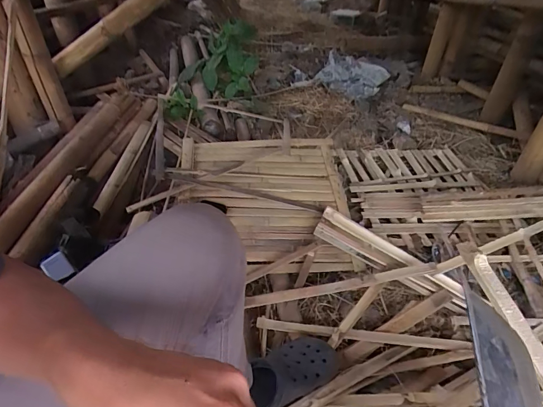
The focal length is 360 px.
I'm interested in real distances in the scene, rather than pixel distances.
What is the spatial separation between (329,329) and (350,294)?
0.15m

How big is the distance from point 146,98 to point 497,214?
117.2 cm

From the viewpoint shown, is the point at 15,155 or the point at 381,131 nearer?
the point at 15,155

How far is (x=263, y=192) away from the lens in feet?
3.48

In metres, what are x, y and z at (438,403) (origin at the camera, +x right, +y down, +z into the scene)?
(0.317, 0.380, 0.682)

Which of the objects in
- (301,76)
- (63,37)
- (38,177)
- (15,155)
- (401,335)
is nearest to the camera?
(401,335)

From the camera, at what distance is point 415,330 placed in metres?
0.87

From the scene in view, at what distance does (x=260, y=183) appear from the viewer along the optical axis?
108.4 cm

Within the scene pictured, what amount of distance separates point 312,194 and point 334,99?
0.75 metres

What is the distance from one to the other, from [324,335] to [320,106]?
41.99 inches

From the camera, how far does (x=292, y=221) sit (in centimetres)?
102.7

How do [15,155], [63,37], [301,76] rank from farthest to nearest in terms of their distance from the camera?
[301,76]
[63,37]
[15,155]

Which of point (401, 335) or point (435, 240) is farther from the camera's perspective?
point (435, 240)

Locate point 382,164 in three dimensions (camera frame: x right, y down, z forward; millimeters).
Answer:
(456, -159, 1470)

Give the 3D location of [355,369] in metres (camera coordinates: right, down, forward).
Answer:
(0.178, 0.353, 0.765)

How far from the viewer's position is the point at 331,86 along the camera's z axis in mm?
1799

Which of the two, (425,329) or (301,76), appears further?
(301,76)

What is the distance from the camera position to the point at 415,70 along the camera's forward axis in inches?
88.19

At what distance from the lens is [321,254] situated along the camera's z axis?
973mm

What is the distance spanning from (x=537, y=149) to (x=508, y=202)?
0.37 meters

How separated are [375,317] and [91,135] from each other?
937 millimetres

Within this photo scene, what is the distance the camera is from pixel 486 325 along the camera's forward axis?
221mm

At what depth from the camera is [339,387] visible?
2.379ft
